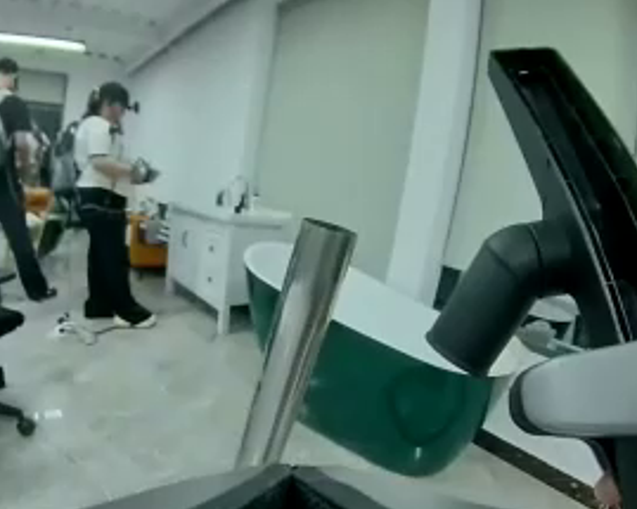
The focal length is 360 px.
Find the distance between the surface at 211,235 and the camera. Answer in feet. roughly 7.3ft
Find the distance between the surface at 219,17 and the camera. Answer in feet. roughly 10.1ft
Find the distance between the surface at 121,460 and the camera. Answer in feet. roughly 3.3ft
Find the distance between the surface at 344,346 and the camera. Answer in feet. roughly 4.0ft
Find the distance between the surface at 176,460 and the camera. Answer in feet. roughly 3.5ft
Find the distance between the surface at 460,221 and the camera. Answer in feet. roughly 5.7ft
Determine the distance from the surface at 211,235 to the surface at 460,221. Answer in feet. roughly 4.8ft
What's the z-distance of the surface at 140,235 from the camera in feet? roughly 9.3ft
